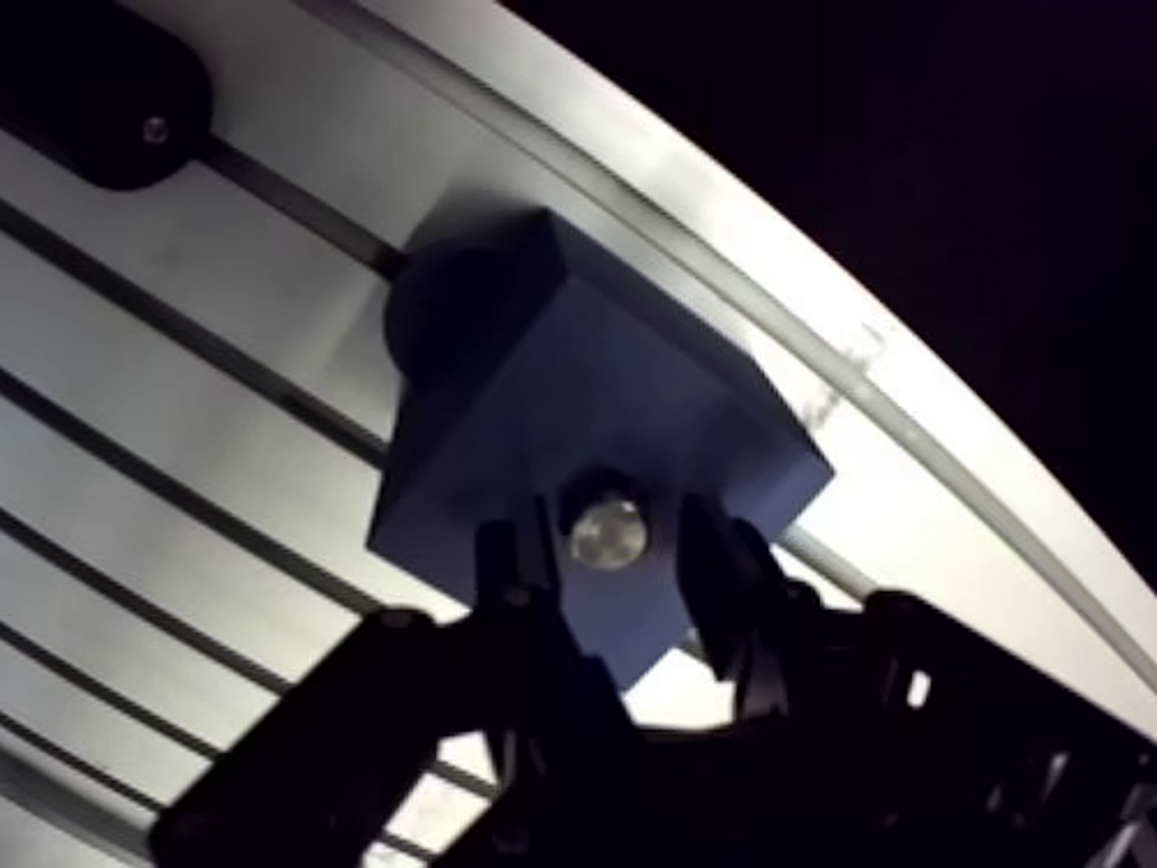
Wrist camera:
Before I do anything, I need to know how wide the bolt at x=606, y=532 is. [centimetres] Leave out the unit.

1.7

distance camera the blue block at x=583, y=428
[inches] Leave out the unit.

6.9

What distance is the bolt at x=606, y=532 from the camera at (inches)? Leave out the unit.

7.0

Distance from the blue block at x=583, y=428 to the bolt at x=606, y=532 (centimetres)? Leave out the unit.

2.2

